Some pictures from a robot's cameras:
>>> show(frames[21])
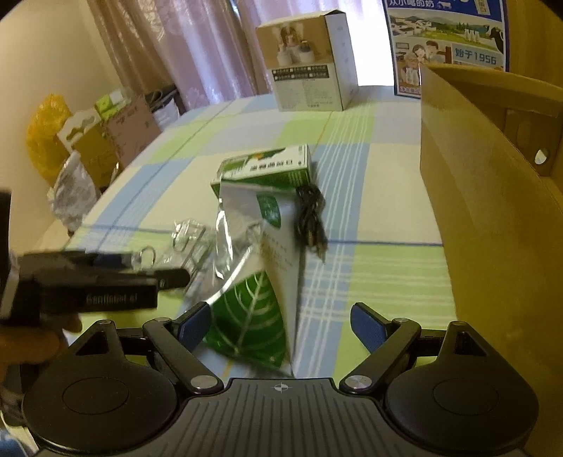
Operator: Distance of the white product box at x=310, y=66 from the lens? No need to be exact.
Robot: 36 centimetres
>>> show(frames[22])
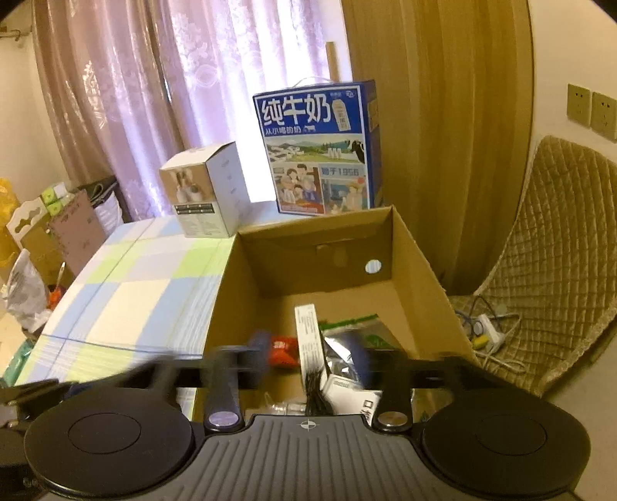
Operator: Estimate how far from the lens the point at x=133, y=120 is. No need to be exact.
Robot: 123 centimetres
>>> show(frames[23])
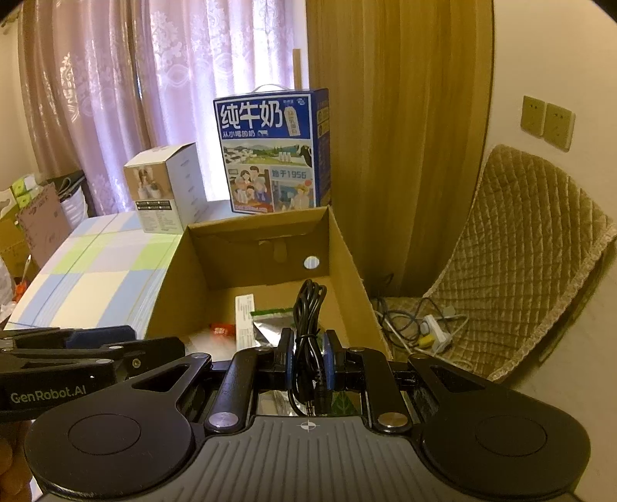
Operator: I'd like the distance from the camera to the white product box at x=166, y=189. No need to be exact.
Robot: 54 centimetres
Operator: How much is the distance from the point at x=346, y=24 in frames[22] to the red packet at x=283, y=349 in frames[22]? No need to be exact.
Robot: 62 centimetres
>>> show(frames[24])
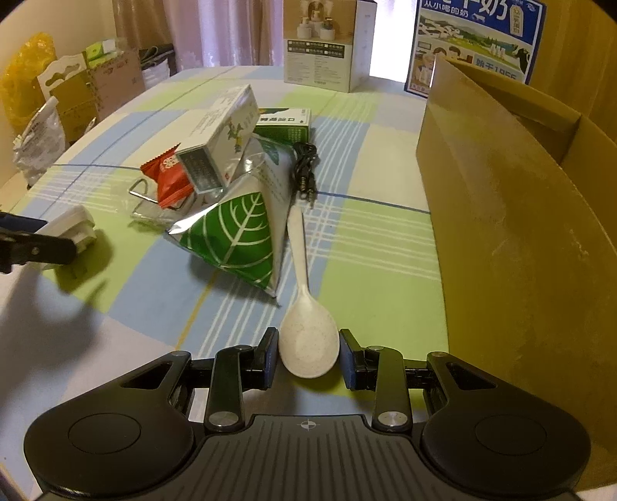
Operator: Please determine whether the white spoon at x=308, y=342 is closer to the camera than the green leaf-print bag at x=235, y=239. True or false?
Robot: true
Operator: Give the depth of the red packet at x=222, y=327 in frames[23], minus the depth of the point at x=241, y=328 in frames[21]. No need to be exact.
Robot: 20 centimetres
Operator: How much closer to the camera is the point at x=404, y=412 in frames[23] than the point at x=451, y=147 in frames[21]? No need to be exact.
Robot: 8 centimetres
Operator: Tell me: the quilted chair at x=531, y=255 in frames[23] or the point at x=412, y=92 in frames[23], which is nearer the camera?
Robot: the quilted chair at x=531, y=255 in frames[23]
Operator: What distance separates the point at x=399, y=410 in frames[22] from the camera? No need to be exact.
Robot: 6 centimetres
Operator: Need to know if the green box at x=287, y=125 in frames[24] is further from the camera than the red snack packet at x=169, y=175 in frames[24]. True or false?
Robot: true
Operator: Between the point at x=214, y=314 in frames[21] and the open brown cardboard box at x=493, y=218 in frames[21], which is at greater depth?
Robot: the point at x=214, y=314 in frames[21]
